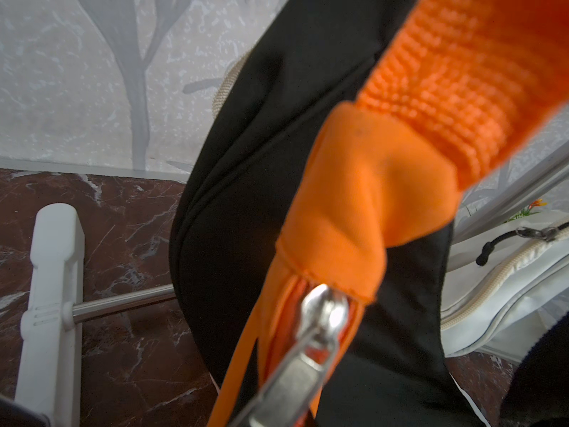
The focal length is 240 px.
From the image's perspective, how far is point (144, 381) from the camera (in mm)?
215

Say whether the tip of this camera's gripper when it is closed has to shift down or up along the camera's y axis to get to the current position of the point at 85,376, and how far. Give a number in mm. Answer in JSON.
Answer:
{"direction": "down", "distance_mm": 84}

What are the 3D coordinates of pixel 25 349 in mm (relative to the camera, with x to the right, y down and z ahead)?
(-203, 99, 176)

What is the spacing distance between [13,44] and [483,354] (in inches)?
29.89

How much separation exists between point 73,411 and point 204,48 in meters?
0.377

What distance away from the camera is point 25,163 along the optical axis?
30.0 cm

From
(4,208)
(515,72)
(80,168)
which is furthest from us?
(80,168)

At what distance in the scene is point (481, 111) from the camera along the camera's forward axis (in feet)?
0.167

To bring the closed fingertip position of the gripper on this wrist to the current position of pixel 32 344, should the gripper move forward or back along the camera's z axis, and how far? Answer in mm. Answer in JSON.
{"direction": "forward", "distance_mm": 81}

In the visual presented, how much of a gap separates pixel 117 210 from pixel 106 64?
172 millimetres

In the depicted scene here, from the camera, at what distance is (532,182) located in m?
0.240

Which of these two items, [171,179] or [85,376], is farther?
[171,179]

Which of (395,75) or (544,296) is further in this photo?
(544,296)

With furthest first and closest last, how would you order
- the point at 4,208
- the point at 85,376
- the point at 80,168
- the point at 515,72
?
the point at 80,168
the point at 4,208
the point at 85,376
the point at 515,72

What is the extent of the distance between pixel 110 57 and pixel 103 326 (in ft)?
0.952

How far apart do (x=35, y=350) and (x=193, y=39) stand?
341mm

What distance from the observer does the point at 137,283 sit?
266 mm

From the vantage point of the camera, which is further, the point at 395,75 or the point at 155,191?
the point at 155,191

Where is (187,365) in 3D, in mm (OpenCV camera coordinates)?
(-98, 143, 236)

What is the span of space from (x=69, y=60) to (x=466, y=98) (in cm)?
39.3

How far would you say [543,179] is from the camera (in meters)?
0.235

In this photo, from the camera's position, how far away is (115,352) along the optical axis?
21.9cm

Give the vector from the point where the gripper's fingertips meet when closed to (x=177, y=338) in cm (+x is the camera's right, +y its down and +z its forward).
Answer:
(-10.8, 7.3, 15.1)

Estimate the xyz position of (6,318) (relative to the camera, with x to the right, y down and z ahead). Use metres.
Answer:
(-0.255, 0.090, 0.205)

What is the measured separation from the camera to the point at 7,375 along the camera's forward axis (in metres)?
0.184

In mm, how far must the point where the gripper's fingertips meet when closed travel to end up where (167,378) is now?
193

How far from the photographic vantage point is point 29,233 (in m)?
0.253
